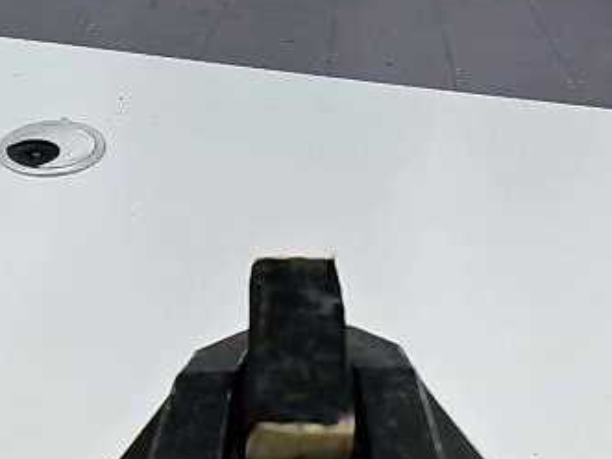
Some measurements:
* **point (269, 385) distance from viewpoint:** 2.5 in
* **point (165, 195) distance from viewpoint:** 12.2 in
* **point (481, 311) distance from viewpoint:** 10.3 in
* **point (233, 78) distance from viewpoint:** 16.4 in
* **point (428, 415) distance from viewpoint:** 2.6 in
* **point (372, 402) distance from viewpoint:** 2.7 in
